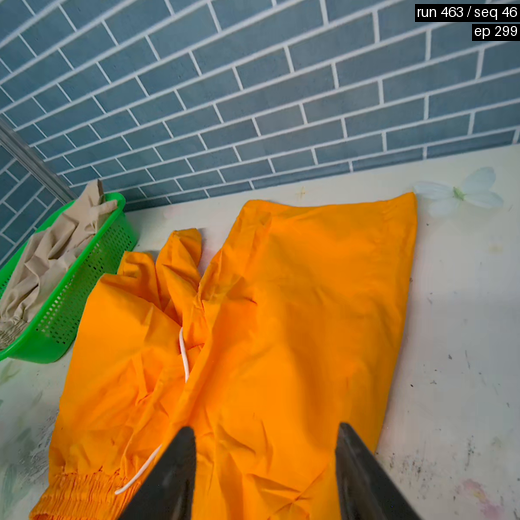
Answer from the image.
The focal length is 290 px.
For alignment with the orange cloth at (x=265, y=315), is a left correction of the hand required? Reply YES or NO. NO
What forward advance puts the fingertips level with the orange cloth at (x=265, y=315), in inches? 10
